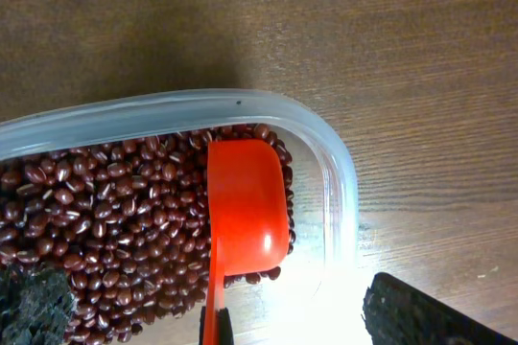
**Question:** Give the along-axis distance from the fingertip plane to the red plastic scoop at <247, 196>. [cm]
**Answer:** Around 3 cm.

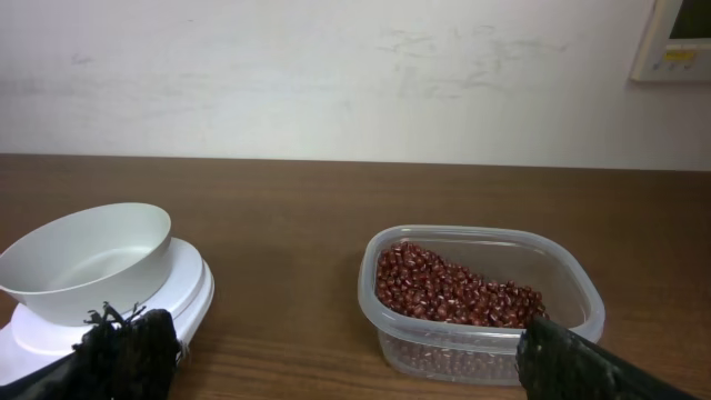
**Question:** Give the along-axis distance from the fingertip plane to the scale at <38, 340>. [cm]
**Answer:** Around 12 cm.

